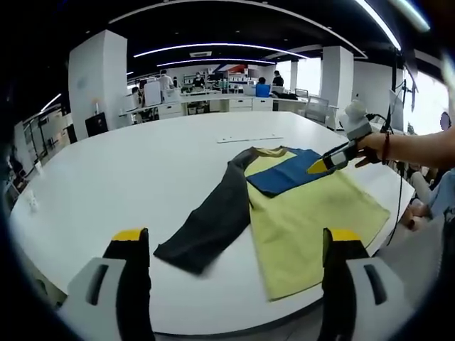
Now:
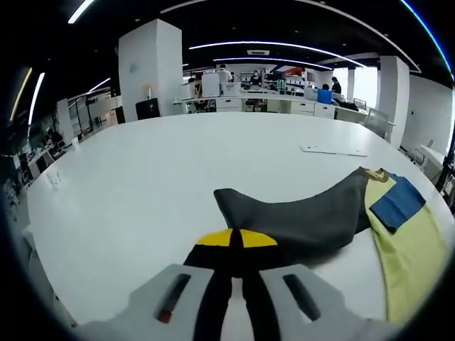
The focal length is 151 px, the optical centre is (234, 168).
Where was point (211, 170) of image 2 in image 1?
[146, 168]
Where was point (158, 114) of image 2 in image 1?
[106, 129]
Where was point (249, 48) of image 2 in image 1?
[192, 51]
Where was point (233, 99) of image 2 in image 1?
[173, 104]
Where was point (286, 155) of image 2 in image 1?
[202, 149]
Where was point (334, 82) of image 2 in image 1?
[276, 76]
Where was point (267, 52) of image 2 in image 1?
[209, 53]
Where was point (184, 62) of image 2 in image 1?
[129, 70]
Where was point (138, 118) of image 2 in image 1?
[89, 135]
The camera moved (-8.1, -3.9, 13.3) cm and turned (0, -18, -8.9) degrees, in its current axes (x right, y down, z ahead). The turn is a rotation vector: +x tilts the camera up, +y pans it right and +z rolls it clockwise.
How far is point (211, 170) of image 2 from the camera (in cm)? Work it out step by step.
Match in image 1: (146, 168)
Lens distortion: too large to triangulate
Depth by eye ≈ 36.4 cm
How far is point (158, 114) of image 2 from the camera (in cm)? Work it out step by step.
Match in image 1: (106, 129)
Lens distortion: too large to triangulate
Depth by eye ≈ 187.7 cm
